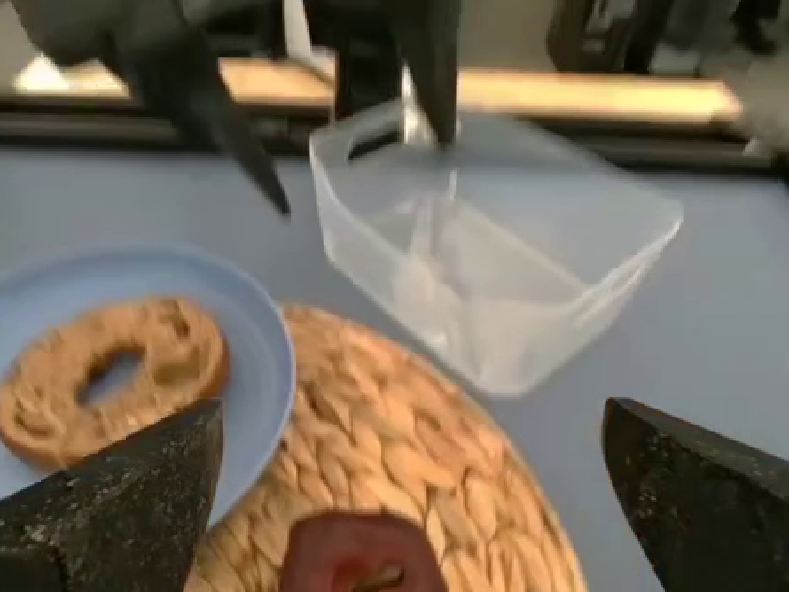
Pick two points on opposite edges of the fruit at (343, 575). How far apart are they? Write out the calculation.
True size ≈ 5.1 cm
Edges: (282, 575), (442, 575)
Apparent size = 442 − 282 = 160 px
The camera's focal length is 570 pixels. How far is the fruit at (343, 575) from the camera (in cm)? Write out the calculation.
Distance from the camera = focal length × true size ÷ apparent size = 570 × 5.1 ÷ 160 = 18.2 cm
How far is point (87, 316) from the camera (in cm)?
30.8
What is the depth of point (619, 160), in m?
0.485
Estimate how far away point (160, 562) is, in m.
0.080
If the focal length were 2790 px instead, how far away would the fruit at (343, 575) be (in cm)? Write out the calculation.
Distance from the camera = focal length × true size ÷ apparent size = 2790 × 5.1 ÷ 160 = 88.9 cm
